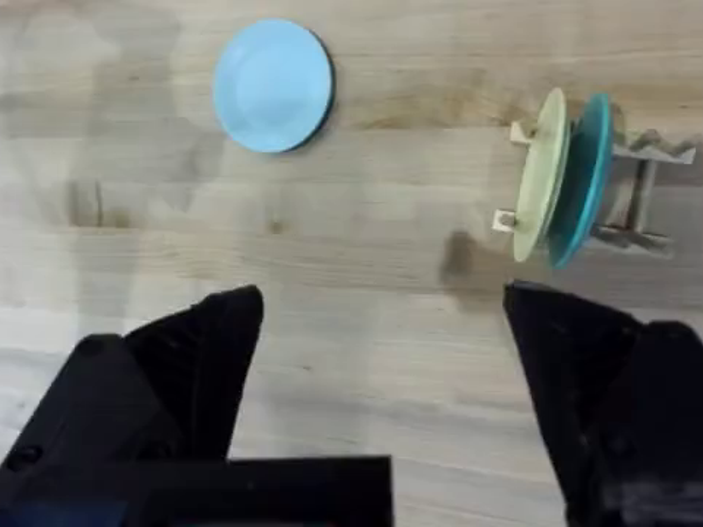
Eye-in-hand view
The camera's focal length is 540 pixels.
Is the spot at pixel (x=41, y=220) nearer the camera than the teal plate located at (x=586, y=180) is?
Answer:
No
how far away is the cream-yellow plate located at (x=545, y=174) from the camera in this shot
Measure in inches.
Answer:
~12.2 in
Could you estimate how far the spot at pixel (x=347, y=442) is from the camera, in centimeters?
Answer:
~48.0 cm
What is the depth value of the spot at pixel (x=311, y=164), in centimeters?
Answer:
~47.1 cm
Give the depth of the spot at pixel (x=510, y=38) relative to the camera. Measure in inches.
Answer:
~15.9 in
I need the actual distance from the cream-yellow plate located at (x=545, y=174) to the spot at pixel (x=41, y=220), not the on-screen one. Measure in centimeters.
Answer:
~52.0 cm
